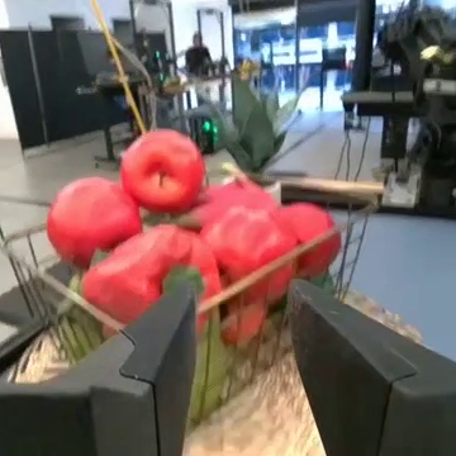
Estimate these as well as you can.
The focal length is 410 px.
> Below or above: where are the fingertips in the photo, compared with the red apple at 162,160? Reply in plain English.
The fingertips appear below the red apple at 162,160 in the photo.
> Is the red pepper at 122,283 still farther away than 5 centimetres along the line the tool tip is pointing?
yes
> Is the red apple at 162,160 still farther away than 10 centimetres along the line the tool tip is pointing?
yes
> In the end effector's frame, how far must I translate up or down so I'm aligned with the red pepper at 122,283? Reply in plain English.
Move 4.9 centimetres down.
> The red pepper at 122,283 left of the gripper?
yes
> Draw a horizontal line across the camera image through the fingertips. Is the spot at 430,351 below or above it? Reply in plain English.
In the camera image, the spot at 430,351 is below the fingertips.
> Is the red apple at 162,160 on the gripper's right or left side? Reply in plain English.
Left, that's it.
